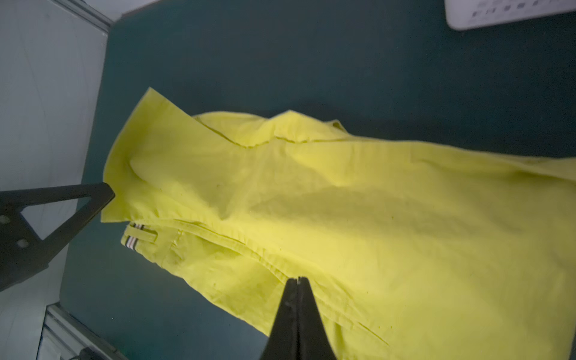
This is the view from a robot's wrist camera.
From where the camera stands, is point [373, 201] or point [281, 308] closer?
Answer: I'd say point [281, 308].
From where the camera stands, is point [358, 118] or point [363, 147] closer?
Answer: I'd say point [363, 147].
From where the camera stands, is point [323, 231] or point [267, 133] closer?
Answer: I'd say point [323, 231].
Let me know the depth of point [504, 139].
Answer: Close to 0.195 meters.
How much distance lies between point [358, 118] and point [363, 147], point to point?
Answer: That's roughly 0.052 meters.
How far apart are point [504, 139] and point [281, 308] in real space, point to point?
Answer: I get 0.254 meters.
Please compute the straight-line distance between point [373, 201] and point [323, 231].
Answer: It comes to 0.061 meters.
